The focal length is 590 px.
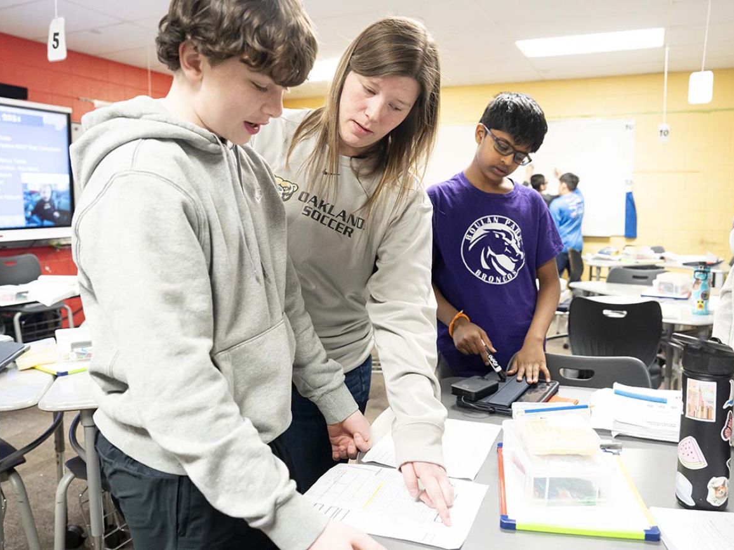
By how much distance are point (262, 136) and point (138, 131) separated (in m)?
0.55

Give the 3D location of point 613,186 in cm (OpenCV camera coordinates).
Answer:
(296, -107, 711)

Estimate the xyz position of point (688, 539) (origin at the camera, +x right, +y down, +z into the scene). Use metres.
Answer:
(0.43, 0.35, 0.79)

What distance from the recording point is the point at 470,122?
303 inches

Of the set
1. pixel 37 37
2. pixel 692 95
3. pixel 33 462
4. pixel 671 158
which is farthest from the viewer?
pixel 671 158

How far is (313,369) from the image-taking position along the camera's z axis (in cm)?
104

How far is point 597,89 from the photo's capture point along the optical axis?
705 centimetres

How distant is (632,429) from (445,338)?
0.63m

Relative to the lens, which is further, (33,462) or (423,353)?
(33,462)

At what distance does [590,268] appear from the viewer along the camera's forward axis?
6846 millimetres

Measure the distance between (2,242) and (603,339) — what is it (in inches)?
193

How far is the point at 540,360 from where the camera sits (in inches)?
59.7

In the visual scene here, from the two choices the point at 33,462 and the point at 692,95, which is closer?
the point at 33,462

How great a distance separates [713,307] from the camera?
304 cm

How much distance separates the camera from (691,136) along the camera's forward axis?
22.1ft

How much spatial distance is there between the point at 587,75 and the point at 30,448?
6890mm

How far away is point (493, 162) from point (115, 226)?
121 cm

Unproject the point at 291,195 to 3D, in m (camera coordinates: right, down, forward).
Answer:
(-0.15, -0.16, 1.20)

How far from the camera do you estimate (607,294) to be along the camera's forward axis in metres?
3.60

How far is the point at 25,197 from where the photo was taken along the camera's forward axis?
206 inches

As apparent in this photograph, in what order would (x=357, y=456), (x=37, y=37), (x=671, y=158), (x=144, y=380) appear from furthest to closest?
(x=671, y=158) > (x=37, y=37) > (x=357, y=456) > (x=144, y=380)

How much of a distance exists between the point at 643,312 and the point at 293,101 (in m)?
6.80

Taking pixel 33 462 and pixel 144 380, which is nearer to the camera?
pixel 144 380
